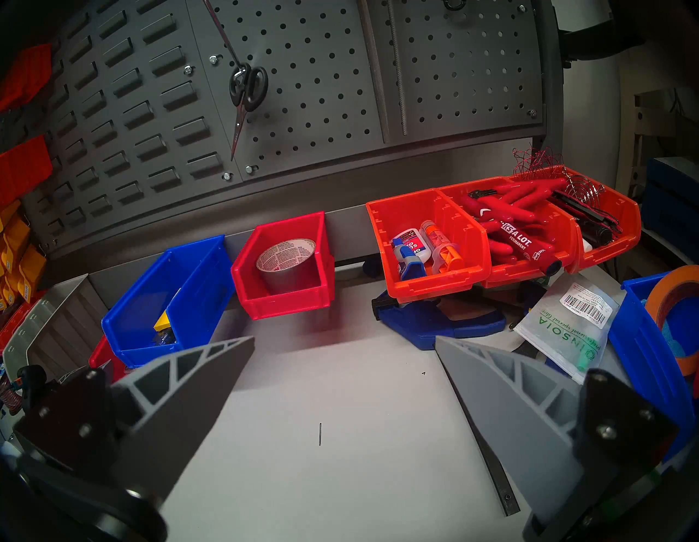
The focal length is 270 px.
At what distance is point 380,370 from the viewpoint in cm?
32.5

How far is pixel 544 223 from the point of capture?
25.1cm

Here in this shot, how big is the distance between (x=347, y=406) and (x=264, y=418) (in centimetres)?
10.1

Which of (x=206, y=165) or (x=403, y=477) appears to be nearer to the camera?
(x=403, y=477)

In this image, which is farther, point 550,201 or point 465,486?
point 550,201

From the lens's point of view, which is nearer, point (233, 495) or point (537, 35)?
point (233, 495)

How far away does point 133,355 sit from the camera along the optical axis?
272mm

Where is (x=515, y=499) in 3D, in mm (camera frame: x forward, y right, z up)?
(171, 141, -190)

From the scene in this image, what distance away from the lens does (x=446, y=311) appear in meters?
0.37

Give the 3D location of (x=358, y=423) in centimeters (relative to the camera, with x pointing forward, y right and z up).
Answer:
(27.3, 1.5, -16.6)

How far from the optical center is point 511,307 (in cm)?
34.2

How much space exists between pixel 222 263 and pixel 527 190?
412 millimetres

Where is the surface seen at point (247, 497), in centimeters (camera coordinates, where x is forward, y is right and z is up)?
(22.4, -9.5, -22.6)

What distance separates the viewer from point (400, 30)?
0.29 metres

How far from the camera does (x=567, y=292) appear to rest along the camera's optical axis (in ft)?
0.96

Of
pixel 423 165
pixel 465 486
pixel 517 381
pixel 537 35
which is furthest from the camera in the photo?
pixel 423 165

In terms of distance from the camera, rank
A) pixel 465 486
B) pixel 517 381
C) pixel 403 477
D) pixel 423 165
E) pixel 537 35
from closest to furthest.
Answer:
pixel 517 381, pixel 465 486, pixel 403 477, pixel 537 35, pixel 423 165

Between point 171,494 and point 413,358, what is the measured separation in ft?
1.06

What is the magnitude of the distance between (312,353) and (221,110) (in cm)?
35.8

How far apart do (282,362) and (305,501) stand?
0.18 m

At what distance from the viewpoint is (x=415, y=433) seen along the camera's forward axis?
0.821 feet

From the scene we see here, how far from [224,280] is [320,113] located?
0.885 ft

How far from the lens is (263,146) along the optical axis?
35.9 centimetres
